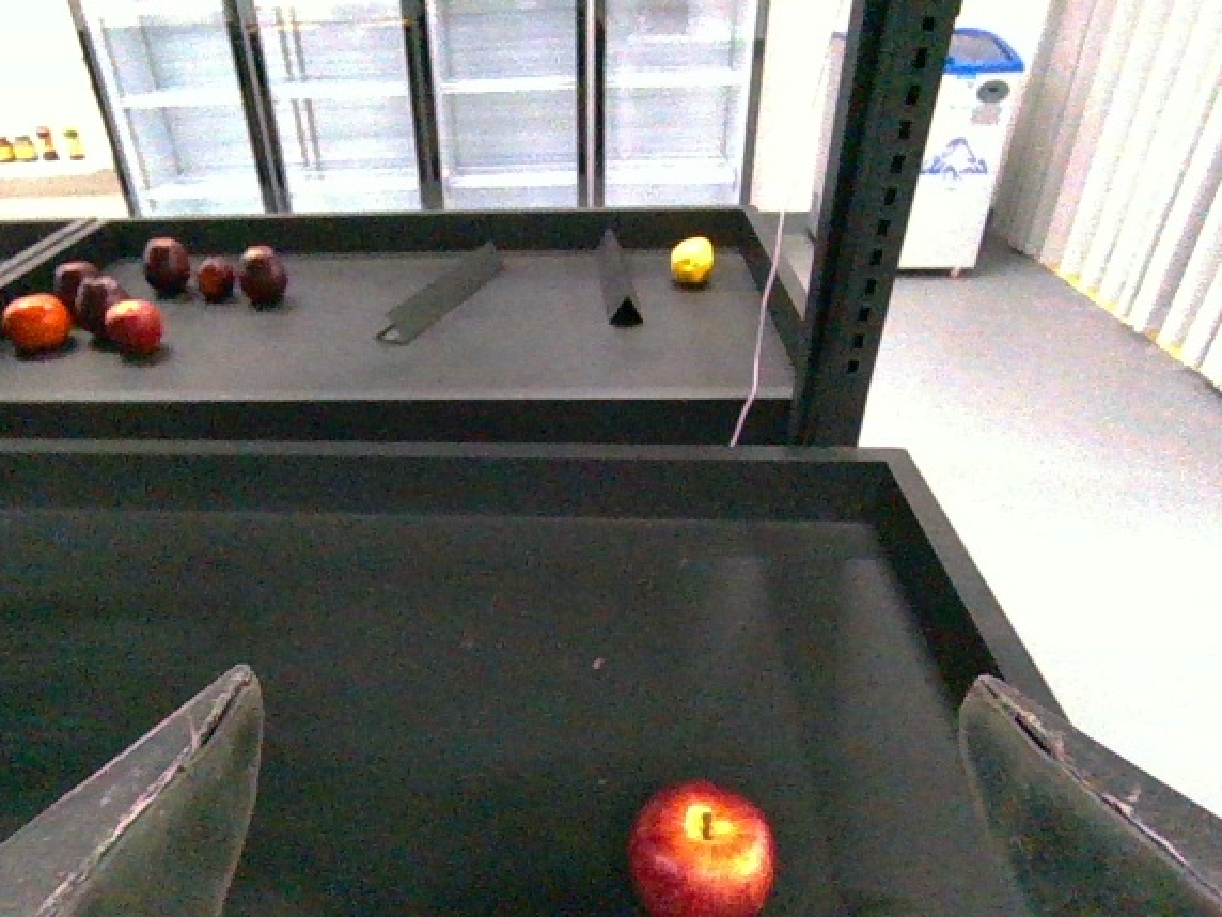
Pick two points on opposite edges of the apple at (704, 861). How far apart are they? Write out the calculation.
Actual size ~ 8.1 cm
Endpoints: (635, 823), (768, 897)
Size in pixels = sqrt((768 - 635)**2 + (897 - 823)**2) = 152 px
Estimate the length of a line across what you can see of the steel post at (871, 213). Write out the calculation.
Actual size ~ 6.2 cm
Endpoints: (832, 205), (907, 222)
Size in pixels = sqrt((907 - 832)**2 + (222 - 205)**2) = 77 px
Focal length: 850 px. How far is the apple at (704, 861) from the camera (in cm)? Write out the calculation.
Distance = focal length * actual size / size in pixels = 850 * 8.1 / 152 = 45.3 cm
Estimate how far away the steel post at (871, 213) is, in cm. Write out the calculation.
Distance = focal length * actual size / size in pixels = 850 * 6.2 / 77 = 68.4 cm
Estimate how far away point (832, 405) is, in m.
0.810
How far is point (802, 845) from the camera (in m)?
0.528
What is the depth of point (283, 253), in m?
1.573
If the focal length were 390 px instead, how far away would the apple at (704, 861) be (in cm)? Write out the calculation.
Distance = focal length * actual size / size in pixels = 390 * 8.1 / 152 = 20.8 cm
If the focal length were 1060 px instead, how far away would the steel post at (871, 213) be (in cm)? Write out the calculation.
Distance = focal length * actual size / size in pixels = 1060 * 6.2 / 77 = 85.4 cm
